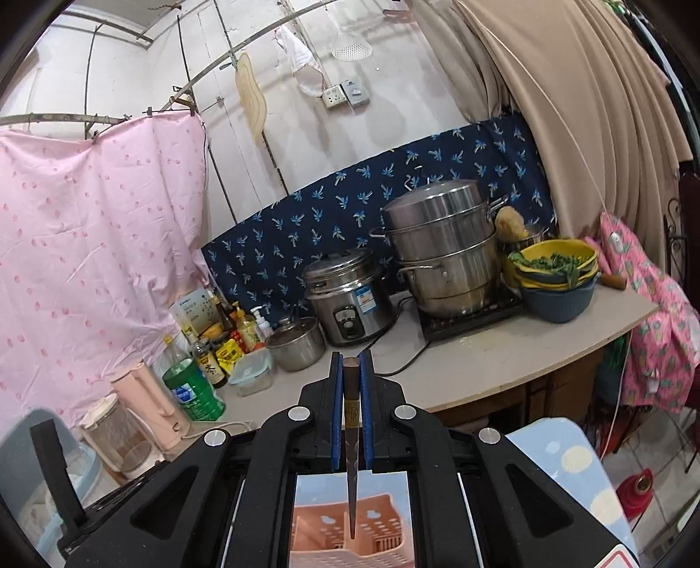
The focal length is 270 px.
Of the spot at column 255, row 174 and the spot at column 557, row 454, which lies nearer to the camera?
The spot at column 557, row 454.
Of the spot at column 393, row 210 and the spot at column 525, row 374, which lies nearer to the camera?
The spot at column 525, row 374.
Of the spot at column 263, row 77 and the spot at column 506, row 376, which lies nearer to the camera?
The spot at column 506, row 376.
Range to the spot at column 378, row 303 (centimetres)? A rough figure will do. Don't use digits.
Eighty-one centimetres.
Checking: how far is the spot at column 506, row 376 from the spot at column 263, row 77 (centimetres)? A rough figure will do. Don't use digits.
One hundred forty-two centimetres.
